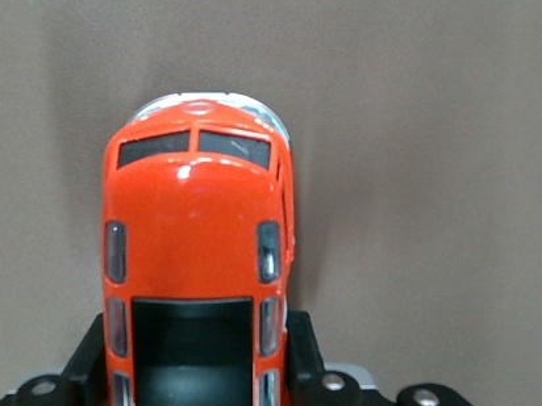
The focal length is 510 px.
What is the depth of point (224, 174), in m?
0.112
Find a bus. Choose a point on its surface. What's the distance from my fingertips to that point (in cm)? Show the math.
Where the fingertips would meet: at (203, 338), depth ≈ 16.4 cm
Bus: at (197, 170), depth ≈ 11.2 cm
Ahead = object depth - fingertip depth = 11.2 - 16.4 = -5.2 cm
Right of the fingertips ≈ 0.2 cm
Down from the fingertips ≈ -5.7 cm
Straight-line distance = √(ahead² + right² + down²) = √((-5.2)² + 0.2² + (-5.7)²) = 7.7 cm
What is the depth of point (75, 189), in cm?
16.0
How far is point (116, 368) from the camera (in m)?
0.118
